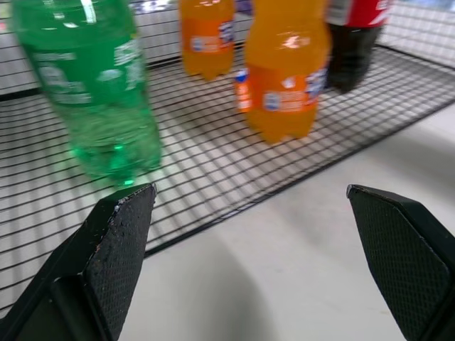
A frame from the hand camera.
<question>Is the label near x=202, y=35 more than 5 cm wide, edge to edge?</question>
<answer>No.</answer>
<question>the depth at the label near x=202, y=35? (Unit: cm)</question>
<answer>29.6</answer>
